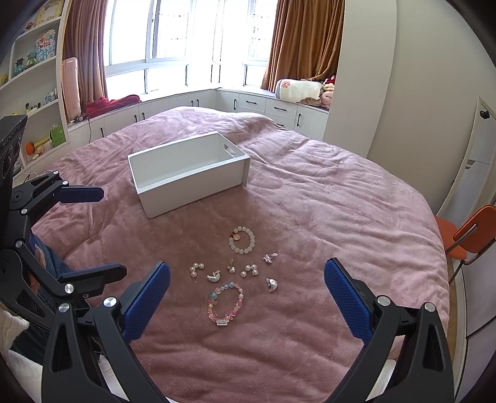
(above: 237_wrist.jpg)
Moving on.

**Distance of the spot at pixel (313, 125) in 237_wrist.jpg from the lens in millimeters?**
1617 millimetres.

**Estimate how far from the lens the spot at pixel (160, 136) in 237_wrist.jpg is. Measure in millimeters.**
823 millimetres.

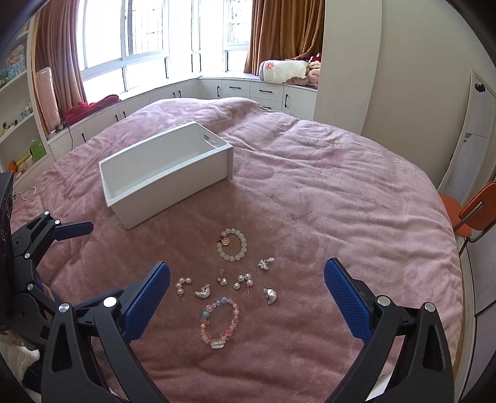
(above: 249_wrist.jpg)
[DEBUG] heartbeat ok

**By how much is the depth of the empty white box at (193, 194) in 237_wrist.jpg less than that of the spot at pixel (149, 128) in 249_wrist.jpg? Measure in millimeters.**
306 millimetres.

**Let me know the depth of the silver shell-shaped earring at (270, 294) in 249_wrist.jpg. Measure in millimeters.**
285 millimetres.

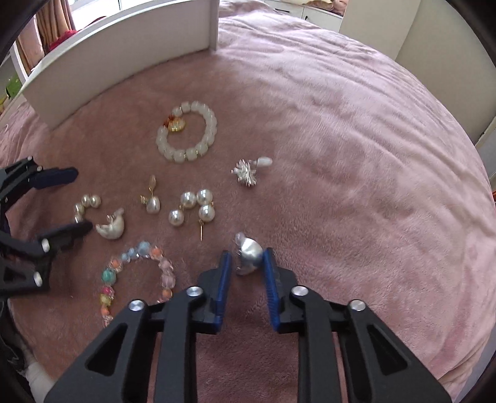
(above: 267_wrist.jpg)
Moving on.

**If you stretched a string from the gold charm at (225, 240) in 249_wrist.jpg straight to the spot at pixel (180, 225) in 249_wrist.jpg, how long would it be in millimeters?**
99 millimetres.

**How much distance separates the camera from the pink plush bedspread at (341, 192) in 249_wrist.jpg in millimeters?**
454 millimetres.

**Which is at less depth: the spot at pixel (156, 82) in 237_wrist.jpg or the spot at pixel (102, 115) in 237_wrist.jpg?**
The spot at pixel (102, 115) in 237_wrist.jpg.

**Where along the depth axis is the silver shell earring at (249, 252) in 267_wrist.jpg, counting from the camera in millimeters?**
113 millimetres.

